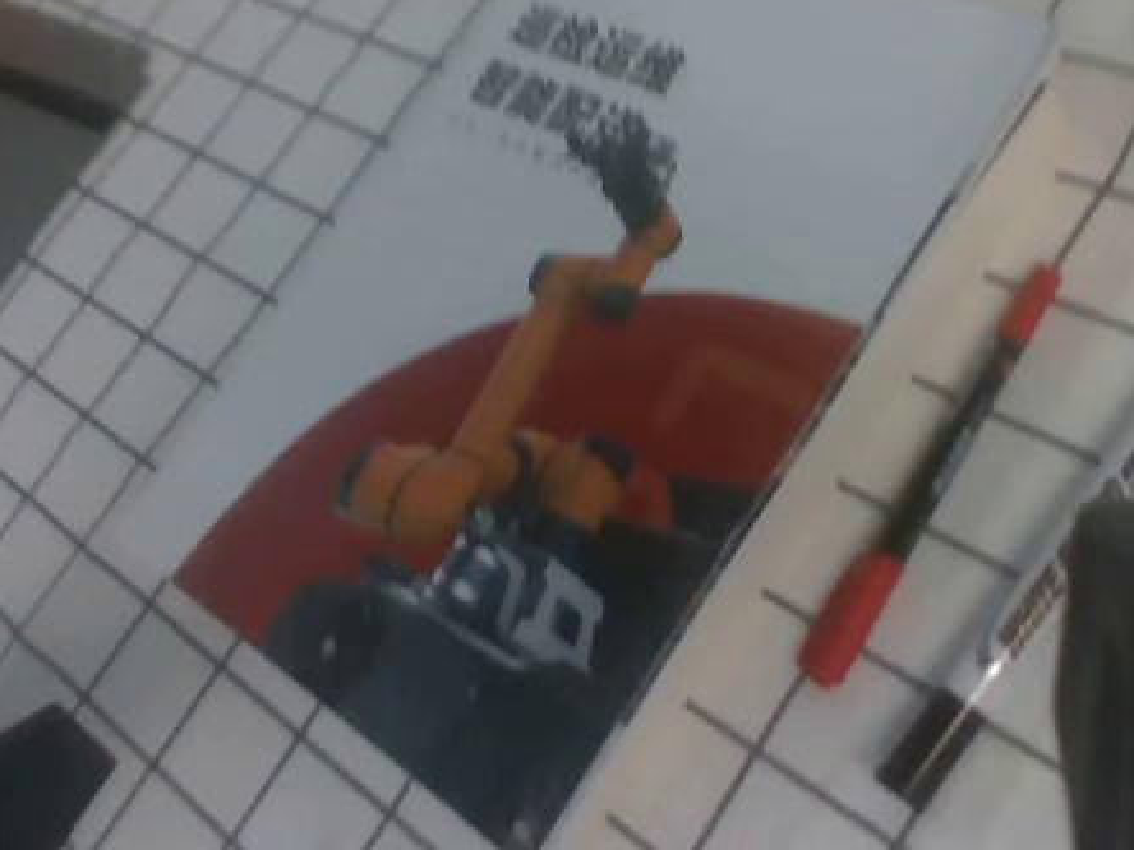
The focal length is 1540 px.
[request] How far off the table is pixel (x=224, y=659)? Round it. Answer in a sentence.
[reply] It's 0 cm up.
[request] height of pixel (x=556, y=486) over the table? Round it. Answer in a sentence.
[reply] It's 4 cm up.
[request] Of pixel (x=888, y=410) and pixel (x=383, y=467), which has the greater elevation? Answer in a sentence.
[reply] It's pixel (x=383, y=467).
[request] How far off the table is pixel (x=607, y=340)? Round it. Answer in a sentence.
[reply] Its height is 4 cm.
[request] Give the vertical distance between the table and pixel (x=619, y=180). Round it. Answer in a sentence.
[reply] Its height is 4 cm.
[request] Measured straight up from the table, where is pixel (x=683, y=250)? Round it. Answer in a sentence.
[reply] It's 4 cm up.
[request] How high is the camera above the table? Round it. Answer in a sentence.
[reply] It's 40 cm up.
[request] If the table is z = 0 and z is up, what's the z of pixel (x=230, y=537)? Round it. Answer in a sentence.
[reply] Its height is 4 cm.
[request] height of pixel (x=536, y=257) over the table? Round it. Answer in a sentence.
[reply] It's 4 cm up.
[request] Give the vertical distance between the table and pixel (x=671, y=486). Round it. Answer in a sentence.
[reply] Its height is 4 cm.
